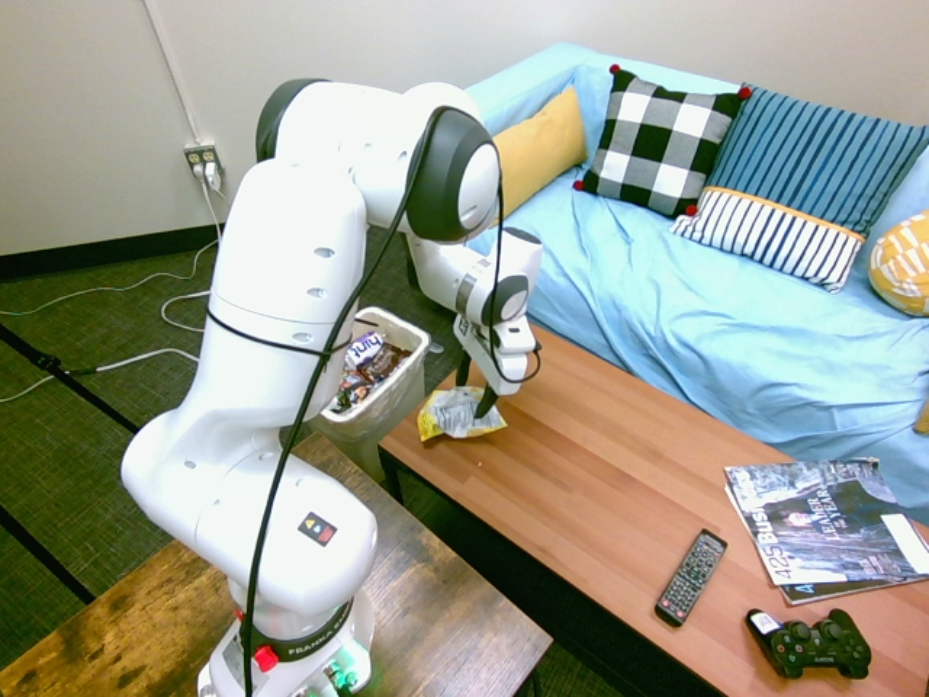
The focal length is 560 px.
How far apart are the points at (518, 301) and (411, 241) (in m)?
0.19
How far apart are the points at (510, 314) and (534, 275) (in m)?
0.09
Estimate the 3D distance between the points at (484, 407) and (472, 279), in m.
0.28
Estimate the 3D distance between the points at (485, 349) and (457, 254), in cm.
20.2
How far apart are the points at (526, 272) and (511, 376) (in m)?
0.17
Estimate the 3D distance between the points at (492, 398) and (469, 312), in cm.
22.1
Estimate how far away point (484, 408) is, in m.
1.02
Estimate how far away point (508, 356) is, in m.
0.92
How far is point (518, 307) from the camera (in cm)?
86.5
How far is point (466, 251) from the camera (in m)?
0.85
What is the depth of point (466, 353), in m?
1.06
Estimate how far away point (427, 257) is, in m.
0.82
